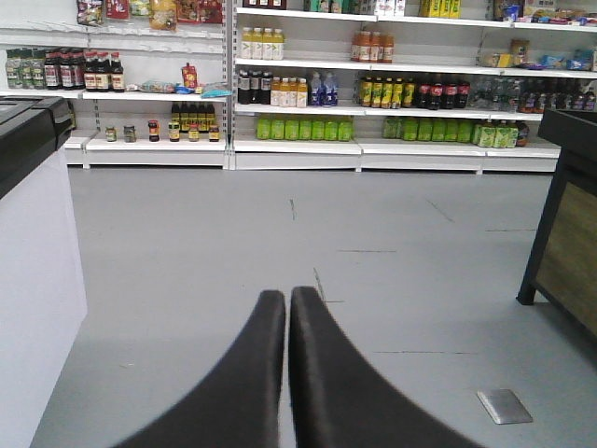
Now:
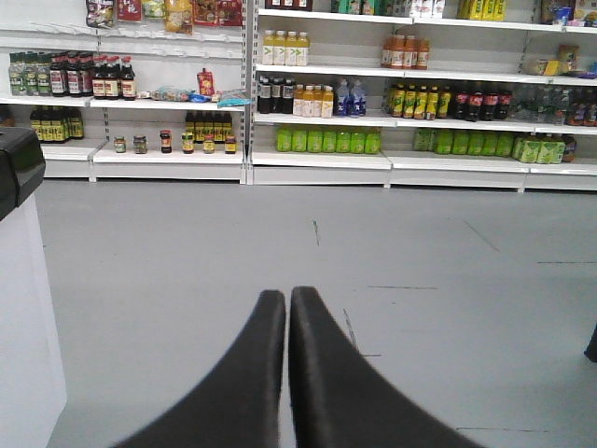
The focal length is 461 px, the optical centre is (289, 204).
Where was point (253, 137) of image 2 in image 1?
[234, 127]
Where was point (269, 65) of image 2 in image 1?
[247, 59]
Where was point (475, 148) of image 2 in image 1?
[438, 135]
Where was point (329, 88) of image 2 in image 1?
[303, 80]
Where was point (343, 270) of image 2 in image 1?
[315, 238]
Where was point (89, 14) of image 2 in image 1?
[79, 13]
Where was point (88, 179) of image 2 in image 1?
[82, 166]
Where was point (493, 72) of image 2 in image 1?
[453, 65]
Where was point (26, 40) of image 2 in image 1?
[21, 37]
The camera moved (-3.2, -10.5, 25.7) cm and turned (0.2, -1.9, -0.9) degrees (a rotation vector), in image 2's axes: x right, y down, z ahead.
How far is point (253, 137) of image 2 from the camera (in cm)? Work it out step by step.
Match in image 1: (234, 127)
Lens distortion: small
With the camera's turn undone = (234, 127) rotated by (-0.2, 1.9, 0.9) degrees = (251, 128)
Parallax in y = 128 - 137 = -9 px, too small to triangulate
Depth ≈ 317.0 cm
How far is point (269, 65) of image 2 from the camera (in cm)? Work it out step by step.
Match in image 1: (247, 59)
Lens distortion: small
With the camera's turn undone = (247, 59) rotated by (-0.2, 1.9, 0.9) degrees = (265, 61)
Parallax in x = 265 - 269 = -4 px, too small to triangulate
Depth ≈ 268.4 cm
